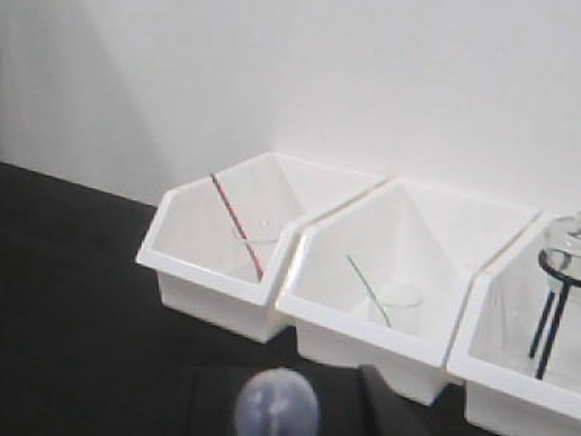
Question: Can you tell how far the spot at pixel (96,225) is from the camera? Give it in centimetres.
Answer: 94.8cm

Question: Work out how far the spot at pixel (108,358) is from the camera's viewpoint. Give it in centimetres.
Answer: 66.6cm

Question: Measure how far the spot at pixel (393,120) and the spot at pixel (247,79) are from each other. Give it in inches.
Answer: 7.4in

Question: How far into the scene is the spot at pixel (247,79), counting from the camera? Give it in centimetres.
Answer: 87.3cm

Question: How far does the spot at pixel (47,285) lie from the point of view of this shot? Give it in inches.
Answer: 31.1in

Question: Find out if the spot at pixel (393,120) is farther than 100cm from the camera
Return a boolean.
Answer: false

